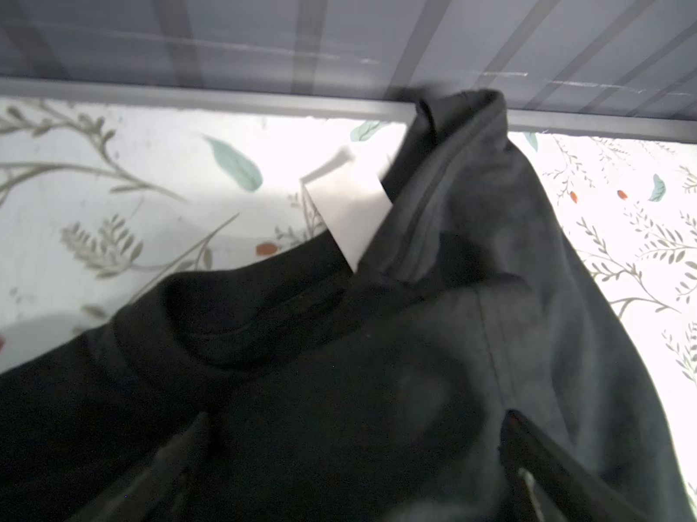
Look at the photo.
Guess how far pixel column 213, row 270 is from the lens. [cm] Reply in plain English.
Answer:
10.5 cm.
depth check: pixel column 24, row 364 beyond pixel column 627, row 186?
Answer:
nope
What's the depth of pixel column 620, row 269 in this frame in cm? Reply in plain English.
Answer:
That's 17.2 cm.
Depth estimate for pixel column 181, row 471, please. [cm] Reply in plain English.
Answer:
I'd estimate 8.0 cm.
